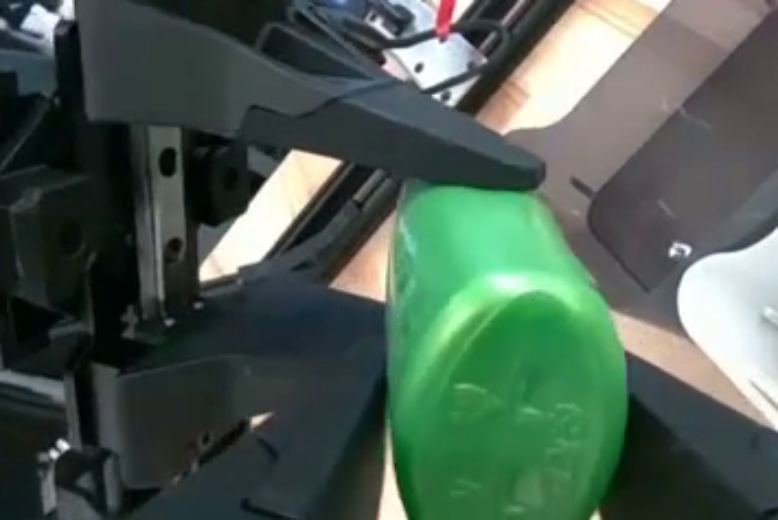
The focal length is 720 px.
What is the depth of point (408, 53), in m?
0.583
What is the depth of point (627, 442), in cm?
9.2
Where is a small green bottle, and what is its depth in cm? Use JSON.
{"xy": [507, 358], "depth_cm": 7.7}
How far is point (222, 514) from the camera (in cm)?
5.9
